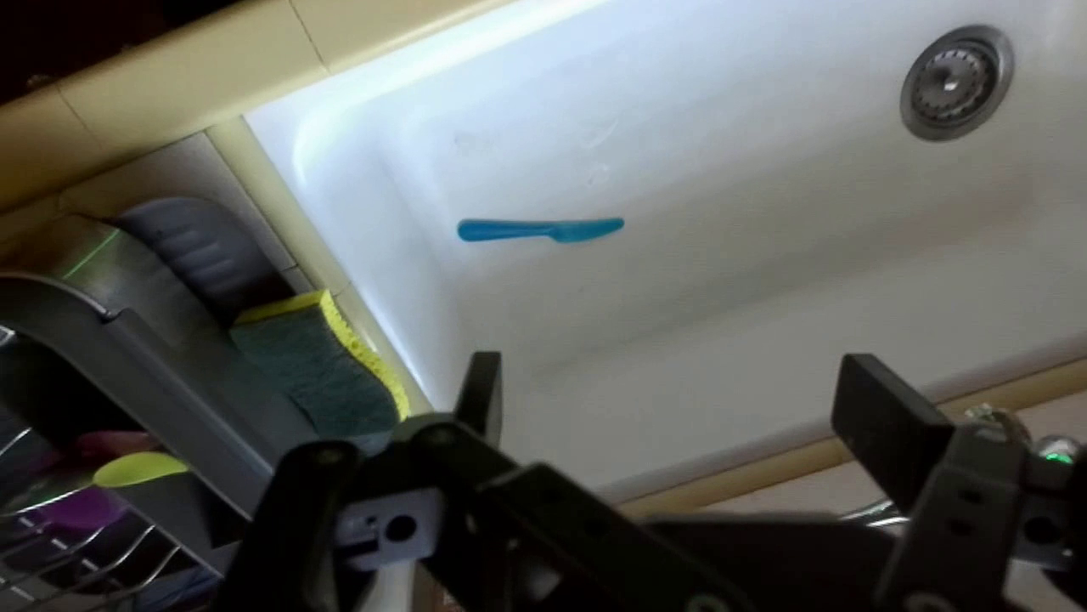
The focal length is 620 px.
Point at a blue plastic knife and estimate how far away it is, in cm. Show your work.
Position in the image: (541, 229)
Edges: (457, 231), (619, 230)
Size in the image = √((619 - 457)² + (231 - 230)²) = 162 px
True size ≈ 17.1 cm
Depth = focal length × true size / size in the image = 620 × 17.1 / 162 = 65.4 cm
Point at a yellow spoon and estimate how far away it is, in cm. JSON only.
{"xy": [140, 470], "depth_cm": 32.0}
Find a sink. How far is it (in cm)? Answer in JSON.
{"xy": [722, 161], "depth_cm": 64.0}
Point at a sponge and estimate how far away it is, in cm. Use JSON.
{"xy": [327, 366], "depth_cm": 42.1}
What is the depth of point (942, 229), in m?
0.71
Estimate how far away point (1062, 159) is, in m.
0.69
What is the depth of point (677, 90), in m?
0.60
